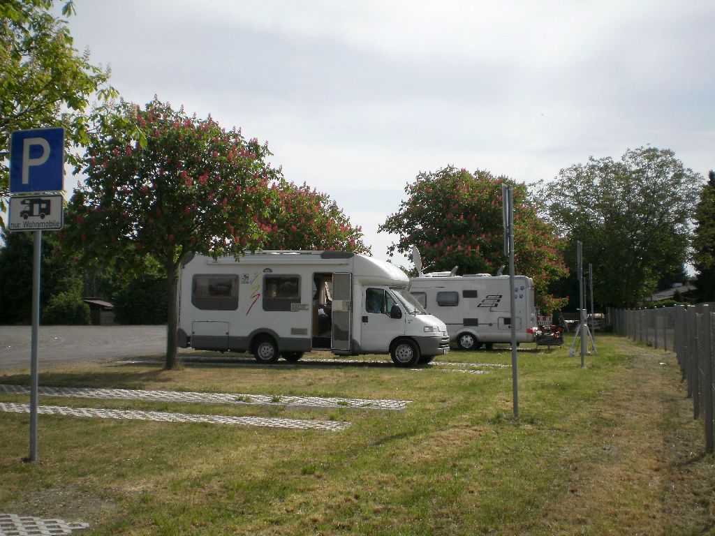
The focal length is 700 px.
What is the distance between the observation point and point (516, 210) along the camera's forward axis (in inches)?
1205

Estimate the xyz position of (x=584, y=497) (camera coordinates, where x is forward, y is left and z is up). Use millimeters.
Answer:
(5504, -1787, -1814)

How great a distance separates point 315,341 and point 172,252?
506cm

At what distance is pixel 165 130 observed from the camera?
1409 cm

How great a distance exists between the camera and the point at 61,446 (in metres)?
7.29

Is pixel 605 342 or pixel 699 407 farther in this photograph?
pixel 605 342

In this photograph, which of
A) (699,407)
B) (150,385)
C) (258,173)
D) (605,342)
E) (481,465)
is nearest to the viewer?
(481,465)

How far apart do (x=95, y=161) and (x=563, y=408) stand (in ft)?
32.9

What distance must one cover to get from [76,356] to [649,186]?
44.5m

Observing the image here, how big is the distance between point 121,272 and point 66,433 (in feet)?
26.3

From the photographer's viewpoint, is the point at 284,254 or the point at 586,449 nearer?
the point at 586,449

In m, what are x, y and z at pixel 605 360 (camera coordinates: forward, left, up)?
(18.81, -6.69, -2.49)

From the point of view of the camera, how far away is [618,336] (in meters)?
39.4

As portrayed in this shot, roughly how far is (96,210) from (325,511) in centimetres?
1032

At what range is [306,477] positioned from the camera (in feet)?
20.3

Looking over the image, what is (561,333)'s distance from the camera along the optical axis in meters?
26.2

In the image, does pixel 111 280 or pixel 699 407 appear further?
pixel 111 280

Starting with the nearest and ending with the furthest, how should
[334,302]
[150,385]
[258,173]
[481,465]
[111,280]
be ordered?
1. [481,465]
2. [150,385]
3. [258,173]
4. [334,302]
5. [111,280]

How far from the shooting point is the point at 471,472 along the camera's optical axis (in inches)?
248

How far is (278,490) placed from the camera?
576cm

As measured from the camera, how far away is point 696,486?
584 cm

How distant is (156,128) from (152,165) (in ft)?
2.74

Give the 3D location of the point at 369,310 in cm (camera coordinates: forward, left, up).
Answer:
(1791, -30, -108)
